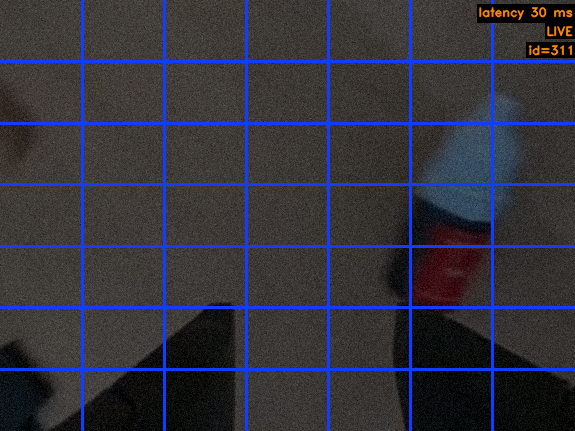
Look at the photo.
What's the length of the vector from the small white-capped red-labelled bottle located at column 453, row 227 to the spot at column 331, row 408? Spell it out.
seven centimetres
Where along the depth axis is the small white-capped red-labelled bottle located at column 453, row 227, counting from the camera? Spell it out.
fourteen centimetres
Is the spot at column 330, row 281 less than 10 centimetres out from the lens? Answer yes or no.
no
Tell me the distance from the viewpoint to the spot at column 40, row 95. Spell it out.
twenty centimetres
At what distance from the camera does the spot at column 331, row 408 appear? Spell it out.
nineteen centimetres
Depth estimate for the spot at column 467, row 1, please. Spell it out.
fourteen centimetres
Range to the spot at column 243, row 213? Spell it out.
eighteen centimetres
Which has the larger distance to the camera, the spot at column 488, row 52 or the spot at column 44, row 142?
the spot at column 44, row 142
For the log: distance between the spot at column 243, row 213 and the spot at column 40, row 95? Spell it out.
eight centimetres
